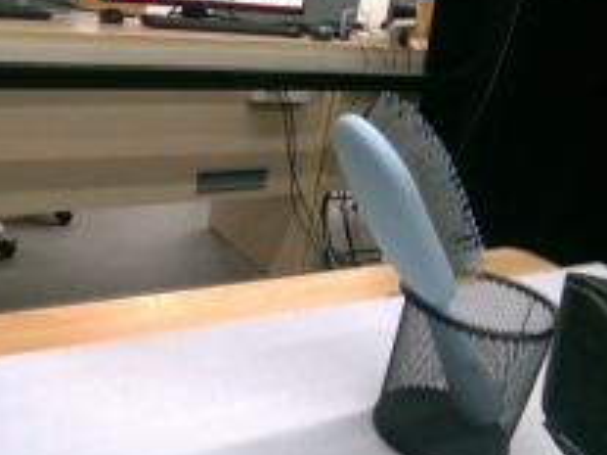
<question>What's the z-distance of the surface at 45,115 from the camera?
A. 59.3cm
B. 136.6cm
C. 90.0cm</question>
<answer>B</answer>
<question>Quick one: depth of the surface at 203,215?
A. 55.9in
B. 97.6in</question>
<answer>B</answer>
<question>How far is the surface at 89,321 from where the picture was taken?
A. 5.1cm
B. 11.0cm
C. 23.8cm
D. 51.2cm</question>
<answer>D</answer>
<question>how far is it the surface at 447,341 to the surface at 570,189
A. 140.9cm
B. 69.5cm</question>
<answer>A</answer>
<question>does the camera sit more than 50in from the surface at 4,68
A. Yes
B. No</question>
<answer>B</answer>
